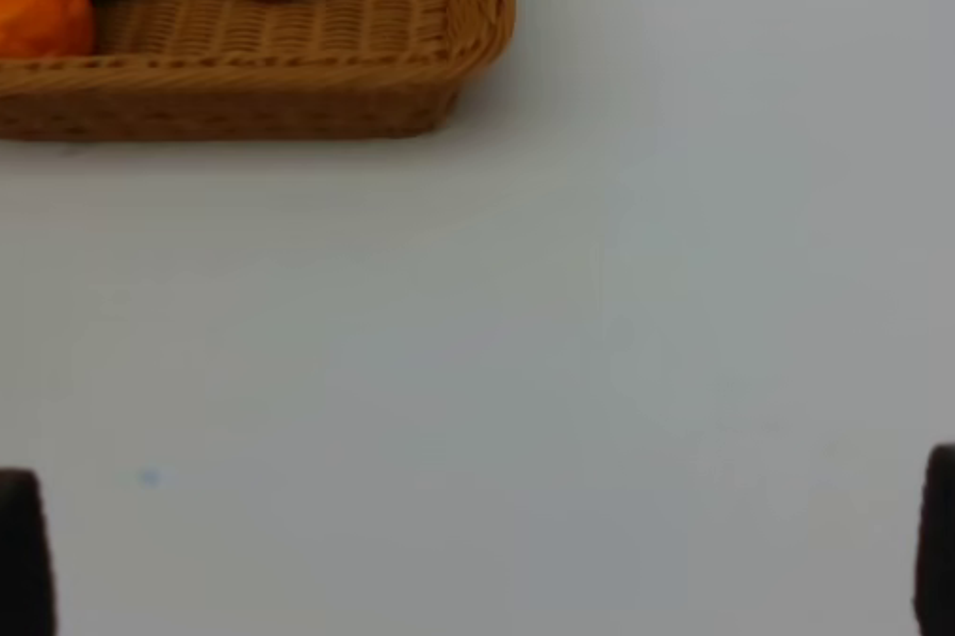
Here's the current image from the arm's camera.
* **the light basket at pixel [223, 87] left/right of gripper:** left
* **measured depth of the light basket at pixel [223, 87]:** 492 mm
